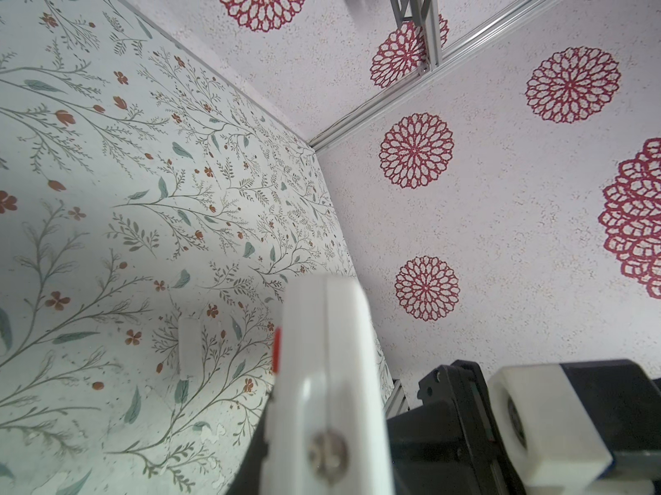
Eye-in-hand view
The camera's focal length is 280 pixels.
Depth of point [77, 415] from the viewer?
0.194m

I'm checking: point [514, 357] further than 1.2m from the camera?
No

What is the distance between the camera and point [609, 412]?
0.098m

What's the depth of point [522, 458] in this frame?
0.104m

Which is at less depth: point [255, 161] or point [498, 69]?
Point [255, 161]

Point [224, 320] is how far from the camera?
0.340m

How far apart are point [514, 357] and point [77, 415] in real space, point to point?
0.835m

